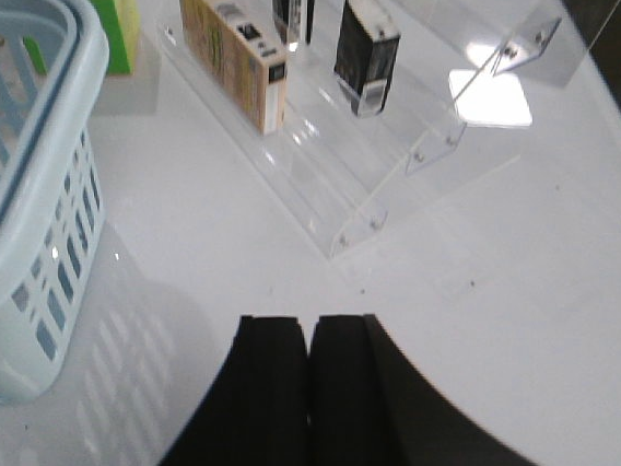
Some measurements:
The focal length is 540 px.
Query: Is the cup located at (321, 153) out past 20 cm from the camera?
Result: I can't tell, because I don't see any cup.
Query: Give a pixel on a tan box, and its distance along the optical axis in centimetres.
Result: (231, 49), 45.8 cm
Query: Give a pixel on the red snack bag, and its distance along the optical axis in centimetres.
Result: This image doesn't seem to have a red snack bag in it.
